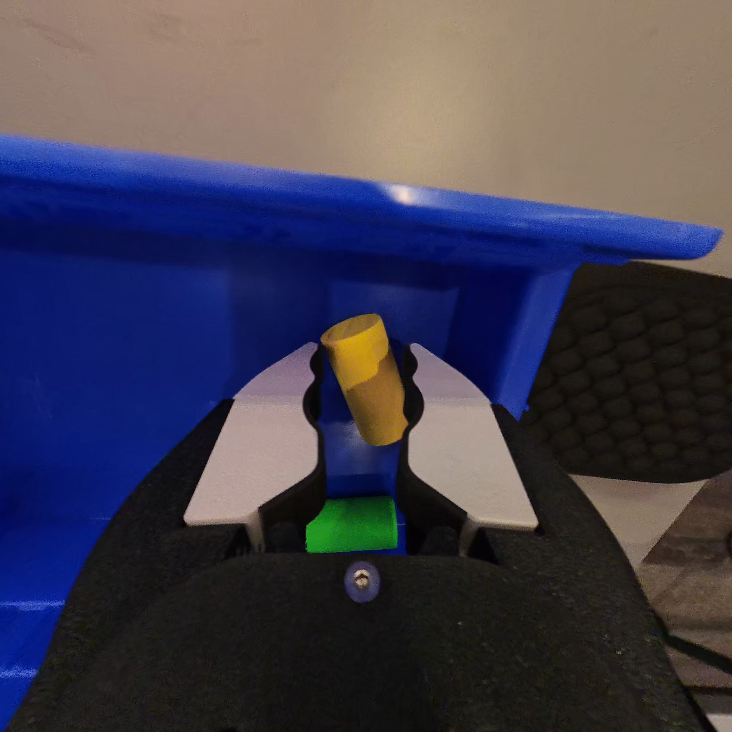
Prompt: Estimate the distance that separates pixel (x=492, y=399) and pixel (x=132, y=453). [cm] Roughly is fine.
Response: ~21 cm

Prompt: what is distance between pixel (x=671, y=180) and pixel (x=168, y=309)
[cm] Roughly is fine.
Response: ~25 cm

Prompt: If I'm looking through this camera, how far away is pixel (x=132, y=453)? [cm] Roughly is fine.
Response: ~19 cm

